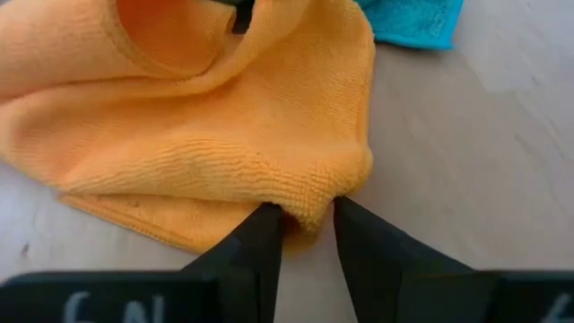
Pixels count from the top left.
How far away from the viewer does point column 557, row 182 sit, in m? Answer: It's roughly 0.124 m from the lens.
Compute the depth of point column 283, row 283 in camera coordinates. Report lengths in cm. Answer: I'd say 11.5 cm.
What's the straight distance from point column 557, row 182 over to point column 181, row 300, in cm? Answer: Close to 15.6 cm.
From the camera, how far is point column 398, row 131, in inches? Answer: 5.7 in, roughly.
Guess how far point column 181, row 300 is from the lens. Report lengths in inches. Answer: 1.4 in or so.
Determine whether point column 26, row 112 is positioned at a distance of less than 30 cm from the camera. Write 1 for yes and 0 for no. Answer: 1
